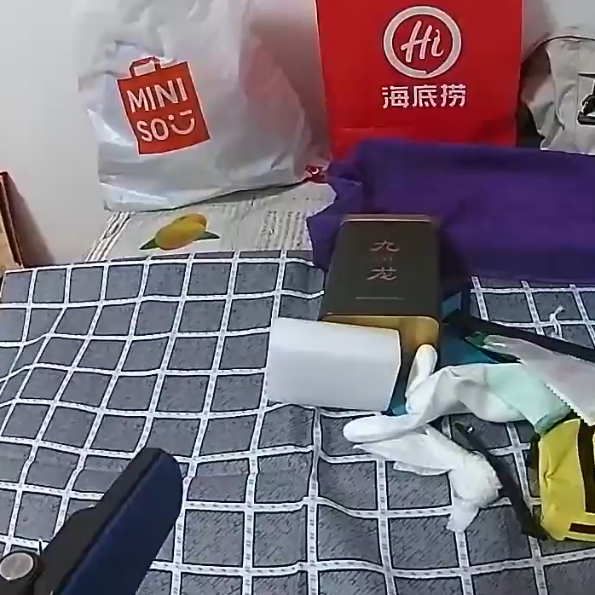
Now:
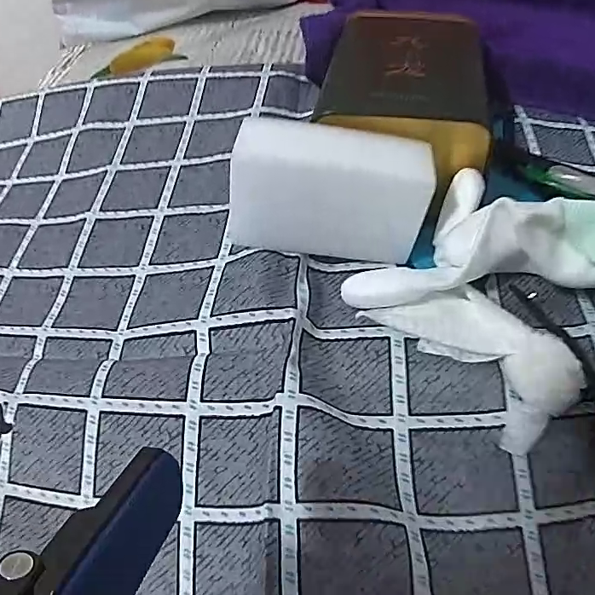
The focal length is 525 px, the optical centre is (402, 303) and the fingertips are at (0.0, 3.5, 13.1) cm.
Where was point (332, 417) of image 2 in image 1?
[338, 511]
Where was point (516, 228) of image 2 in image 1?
[454, 387]
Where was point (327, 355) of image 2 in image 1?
[335, 473]
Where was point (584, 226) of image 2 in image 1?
[501, 383]
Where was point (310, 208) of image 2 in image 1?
[319, 379]
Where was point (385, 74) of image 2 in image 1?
[367, 279]
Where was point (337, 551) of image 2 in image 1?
[342, 588]
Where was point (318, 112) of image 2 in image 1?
[322, 308]
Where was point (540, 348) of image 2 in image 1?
[471, 464]
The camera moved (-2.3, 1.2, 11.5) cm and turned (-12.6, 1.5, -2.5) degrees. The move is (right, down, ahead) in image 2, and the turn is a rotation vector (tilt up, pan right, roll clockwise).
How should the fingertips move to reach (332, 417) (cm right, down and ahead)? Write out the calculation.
In image 1: (338, 511)
Lens distortion: too large to triangulate
Depth ≈ 17.9 cm
Right of the camera ≈ -2.5 cm
Down from the camera ≈ 4.0 cm
Offset = (right, down, depth) − fingertips = (-2.5, 4.0, 17.9) − (0.0, 3.5, 13.1) = (-2.5, 0.5, 4.8) cm
Would the fingertips close on that exact spot? no
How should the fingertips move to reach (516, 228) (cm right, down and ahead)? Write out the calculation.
In image 1: (454, 387)
Lens distortion: small
With the camera's turn undone = (454, 387) rotated by (12.6, -1.5, 2.5) degrees = (438, 273)
Disparity in x = 438 − 516 = -78 px
Pixels from centre = 438 − 402 = 36 px
Depth = (focal length × move right − pixels from centre × move ahead) / disparity = (525 × (-2.3) − 36 × 11.5) / (-78) = (-1207.5 − 414) / (-78) = -1621.5 / (-78) = 20.8 cm
Right of the camera ≈ 4.6 cm
Down from the camera ≈ -3.1 cm
Offset = (right, down, depth) − fingertips = (4.6, -3.1, 20.8) − (0.0, 3.5, 13.1) = (4.6, -6.6, 7.7) cm
Would the fingertips close on that exact spot? no
